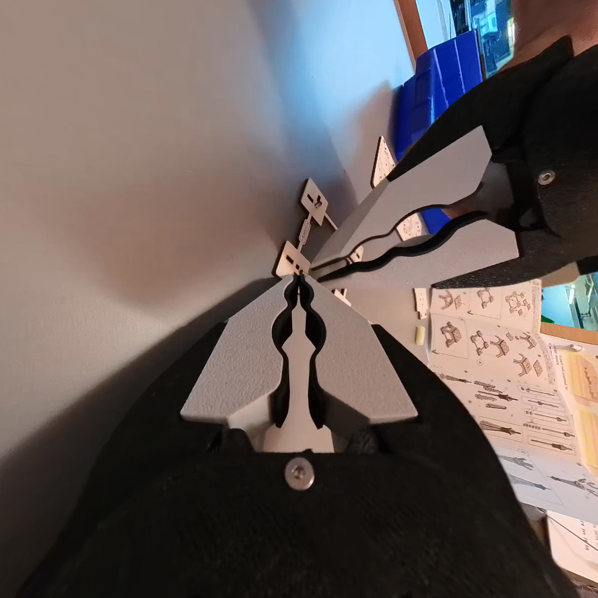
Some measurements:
more distant: the point at (312,133) or the point at (236,77):
the point at (312,133)
distance from camera to the point at (357,334):
9.0 cm
estimated 3D distance, the point at (463,246) to the point at (320,181):
11.7 cm
nearest to cam (the point at (320,181)|the point at (463,246)):
the point at (463,246)
camera-nearest of the point at (447,189) and the point at (282,53):
the point at (447,189)
